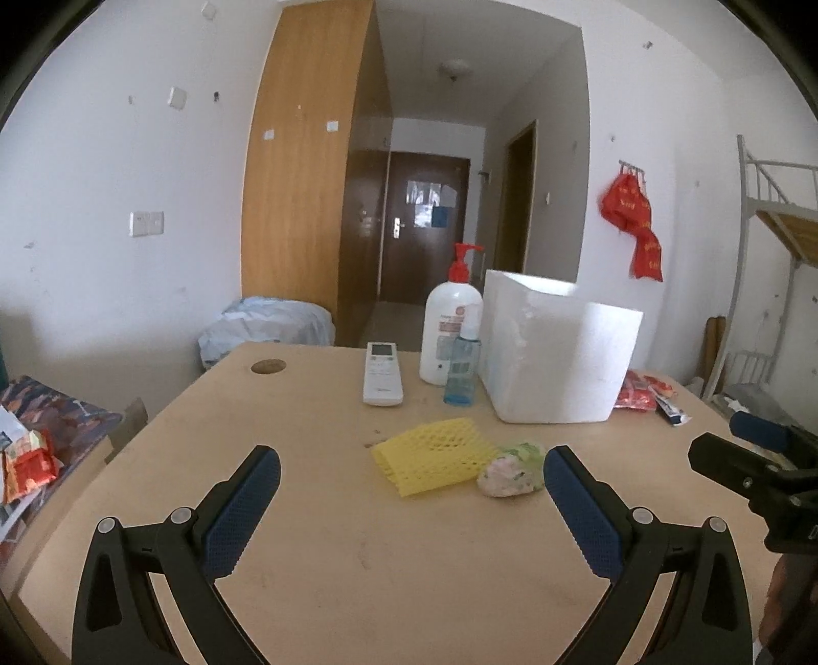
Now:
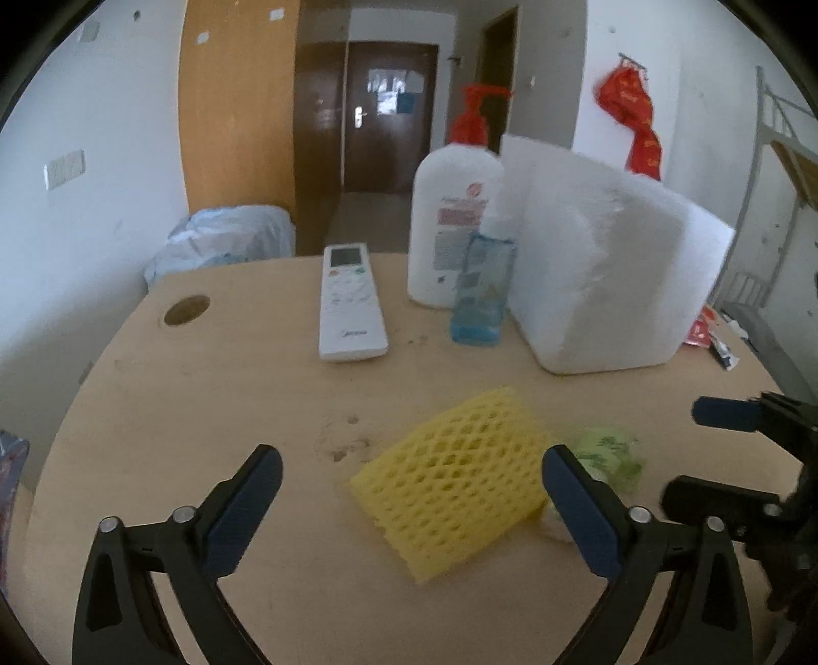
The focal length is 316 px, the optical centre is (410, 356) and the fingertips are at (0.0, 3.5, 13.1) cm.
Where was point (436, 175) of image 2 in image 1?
[438, 301]
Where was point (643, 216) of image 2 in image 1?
[549, 317]
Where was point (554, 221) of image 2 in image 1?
[502, 325]
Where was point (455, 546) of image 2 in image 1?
[426, 481]
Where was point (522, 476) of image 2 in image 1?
[467, 458]
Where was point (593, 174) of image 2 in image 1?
[519, 297]
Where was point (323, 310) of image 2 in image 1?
[366, 377]
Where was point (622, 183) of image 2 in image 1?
[531, 299]
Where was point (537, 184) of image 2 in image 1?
[498, 304]
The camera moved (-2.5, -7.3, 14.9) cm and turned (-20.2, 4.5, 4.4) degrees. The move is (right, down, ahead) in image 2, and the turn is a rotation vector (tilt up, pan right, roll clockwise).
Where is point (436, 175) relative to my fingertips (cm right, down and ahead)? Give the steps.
Match in image 1: (438, 301)
Lens distortion: too large to triangulate
Depth ≈ 20.4 cm
Right of the camera ≈ 1.9 cm
Down from the camera ≈ -13.2 cm
From the fingertips = (right, down, depth) - fingertips = (1.9, -13.2, 20.4) - (0.0, 3.5, 13.1) = (1.9, -16.7, 7.3) cm
If I closed now, would that point be between the fingertips? no
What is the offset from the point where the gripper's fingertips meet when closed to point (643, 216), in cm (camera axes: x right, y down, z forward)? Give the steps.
Match in image 1: (549, 317)
Lens distortion: too large to triangulate
Depth ≈ 13.5 cm
Right of the camera ≈ 13.8 cm
Down from the camera ≈ -8.3 cm
From the fingertips = (right, down, depth) - fingertips = (13.8, -8.3, 13.5) - (0.0, 3.5, 13.1) = (13.8, -11.8, 0.4) cm
If I closed now, would that point be between the fingertips? no
